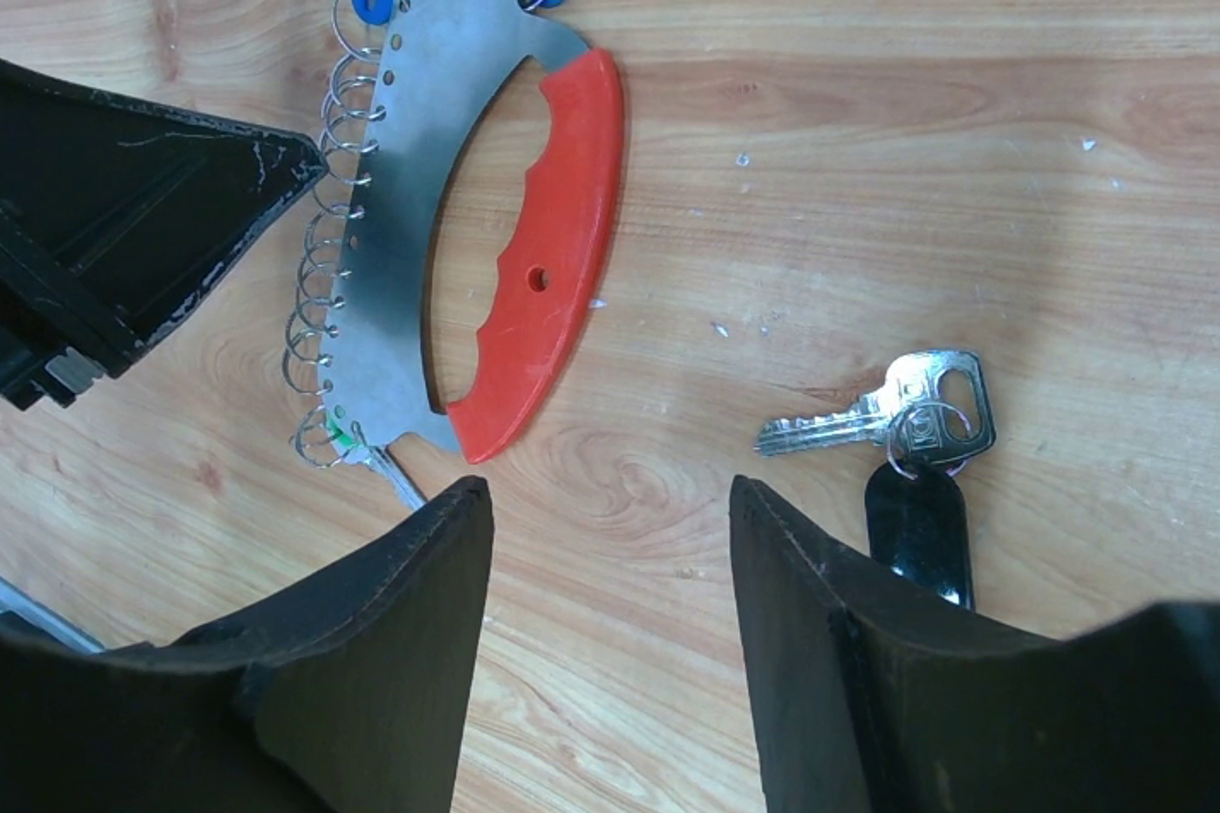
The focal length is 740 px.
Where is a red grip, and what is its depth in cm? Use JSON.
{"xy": [551, 260], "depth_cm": 19.4}
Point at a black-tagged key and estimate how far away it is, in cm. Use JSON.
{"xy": [913, 508], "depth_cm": 15.8}
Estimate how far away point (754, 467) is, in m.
0.181
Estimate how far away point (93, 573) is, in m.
0.362
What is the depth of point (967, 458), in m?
0.154
